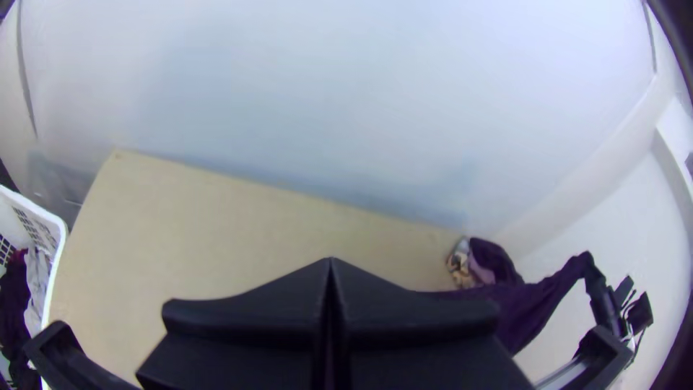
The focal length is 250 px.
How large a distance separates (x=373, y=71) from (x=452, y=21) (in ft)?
0.56

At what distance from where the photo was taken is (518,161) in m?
0.60

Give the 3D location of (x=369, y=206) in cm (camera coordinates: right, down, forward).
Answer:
(11.7, 1.8, 71.8)

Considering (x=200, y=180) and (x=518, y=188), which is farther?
(x=518, y=188)

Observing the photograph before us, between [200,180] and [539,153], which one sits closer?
[200,180]

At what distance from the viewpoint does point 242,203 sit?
0.51 metres

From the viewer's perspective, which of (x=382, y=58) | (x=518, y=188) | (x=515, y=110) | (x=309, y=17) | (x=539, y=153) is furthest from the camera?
(x=518, y=188)

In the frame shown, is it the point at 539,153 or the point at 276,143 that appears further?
the point at 539,153

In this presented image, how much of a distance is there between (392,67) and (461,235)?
66.4 centimetres

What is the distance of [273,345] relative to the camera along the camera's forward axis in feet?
0.13

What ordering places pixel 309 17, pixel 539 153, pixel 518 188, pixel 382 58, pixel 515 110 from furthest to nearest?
pixel 518 188 > pixel 539 153 > pixel 515 110 > pixel 382 58 > pixel 309 17

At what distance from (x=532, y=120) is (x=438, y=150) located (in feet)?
0.96

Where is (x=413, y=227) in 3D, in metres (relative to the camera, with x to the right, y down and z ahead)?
(0.251, 0.083, 0.705)

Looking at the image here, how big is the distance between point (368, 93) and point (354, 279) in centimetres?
41.7

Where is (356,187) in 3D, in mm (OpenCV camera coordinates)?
(72, -32, 643)

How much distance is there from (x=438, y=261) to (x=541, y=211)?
2.544ft

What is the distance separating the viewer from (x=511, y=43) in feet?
1.02

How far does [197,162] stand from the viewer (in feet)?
1.67

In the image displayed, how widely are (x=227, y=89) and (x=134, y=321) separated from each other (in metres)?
0.43

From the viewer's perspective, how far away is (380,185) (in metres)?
0.65

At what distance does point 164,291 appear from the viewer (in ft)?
1.11

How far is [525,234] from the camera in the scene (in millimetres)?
1130

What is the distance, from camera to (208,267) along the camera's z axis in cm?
40.1
